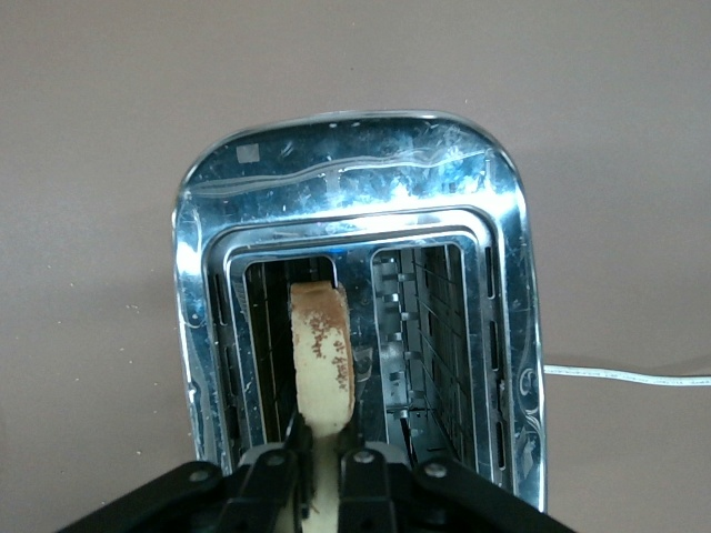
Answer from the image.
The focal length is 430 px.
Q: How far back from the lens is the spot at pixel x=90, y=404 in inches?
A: 14.3 inches
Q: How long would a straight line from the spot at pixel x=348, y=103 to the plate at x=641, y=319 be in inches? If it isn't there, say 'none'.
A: none
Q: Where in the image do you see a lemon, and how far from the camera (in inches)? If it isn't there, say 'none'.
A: none
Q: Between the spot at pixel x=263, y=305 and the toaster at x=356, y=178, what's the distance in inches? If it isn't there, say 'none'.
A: 2.7 inches
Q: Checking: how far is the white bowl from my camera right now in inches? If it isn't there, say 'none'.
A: none
